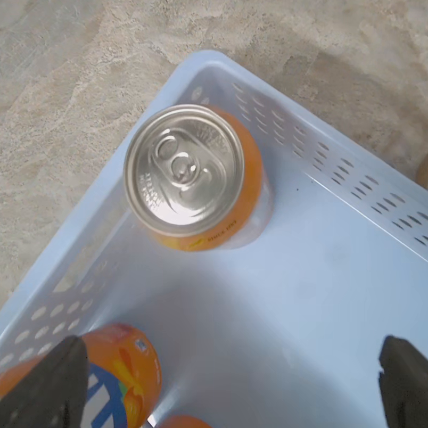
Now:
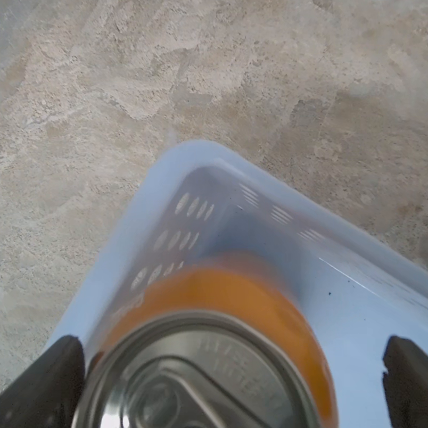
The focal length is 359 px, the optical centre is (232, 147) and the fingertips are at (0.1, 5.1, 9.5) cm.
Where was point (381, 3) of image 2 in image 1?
out of view
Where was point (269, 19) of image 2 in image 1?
out of view
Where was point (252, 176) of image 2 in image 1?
[241, 74]
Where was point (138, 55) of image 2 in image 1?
[179, 19]
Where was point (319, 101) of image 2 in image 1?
[305, 57]
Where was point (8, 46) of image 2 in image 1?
[89, 9]
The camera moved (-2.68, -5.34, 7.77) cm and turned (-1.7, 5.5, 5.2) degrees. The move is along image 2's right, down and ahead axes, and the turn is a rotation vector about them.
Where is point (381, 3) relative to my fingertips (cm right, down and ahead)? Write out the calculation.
In image 1: out of view, so can't triangulate
Depth by eye ≈ 21.2 cm
Right of the camera ≈ 8.9 cm
Down from the camera ≈ -8.0 cm
Offset = (right, down, depth) - fingertips = (8.9, -8.0, 21.2) - (0.1, 5.1, 9.5) = (8.8, -13.1, 11.7) cm
Between the fingers? no
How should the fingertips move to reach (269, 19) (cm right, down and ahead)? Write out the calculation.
In image 1: out of view, so can't triangulate
Depth by eye ≈ 21.9 cm
Right of the camera ≈ 2.2 cm
Down from the camera ≈ -7.3 cm
Offset = (right, down, depth) - fingertips = (2.2, -7.3, 21.9) - (0.1, 5.1, 9.5) = (2.1, -12.4, 12.4) cm
Between the fingers? no
